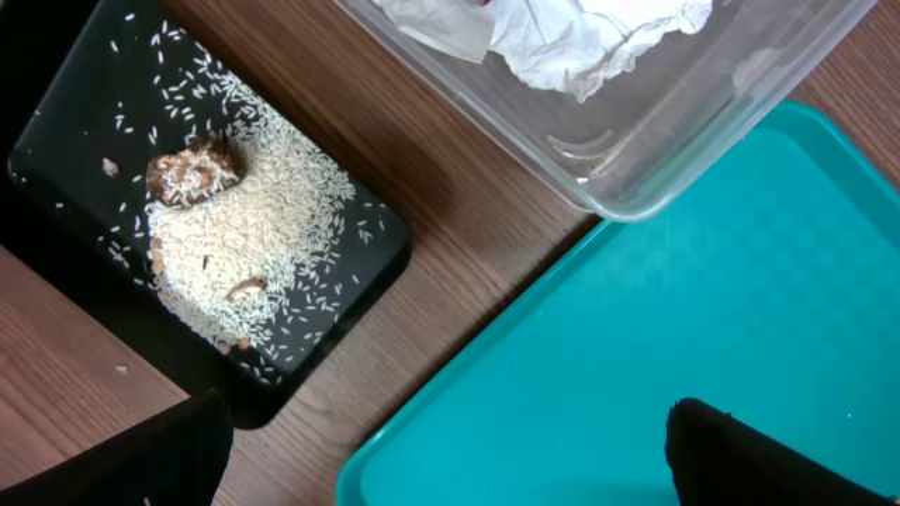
Operator: How would you describe where the black tray near (85, 99) is, relative to the fingers, on all three gripper axes, in mm? Reply in plain English.
Robot: To land the fingertips on the black tray near (85, 99), translate the gripper 248 mm left, 32 mm up and 250 mm forward.
